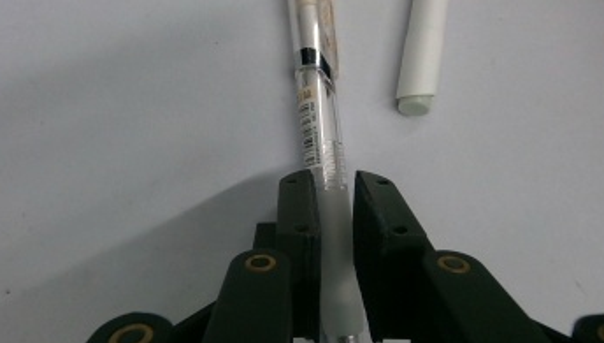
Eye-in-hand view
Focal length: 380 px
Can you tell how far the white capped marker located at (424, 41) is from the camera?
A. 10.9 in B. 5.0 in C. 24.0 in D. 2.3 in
B
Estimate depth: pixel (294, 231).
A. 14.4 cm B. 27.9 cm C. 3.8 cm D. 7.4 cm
D
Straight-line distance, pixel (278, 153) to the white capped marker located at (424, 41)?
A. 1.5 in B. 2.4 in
B
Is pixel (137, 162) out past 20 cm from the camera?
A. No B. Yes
A
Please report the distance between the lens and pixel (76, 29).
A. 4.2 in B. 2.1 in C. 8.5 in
A
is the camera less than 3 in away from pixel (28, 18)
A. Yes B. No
B
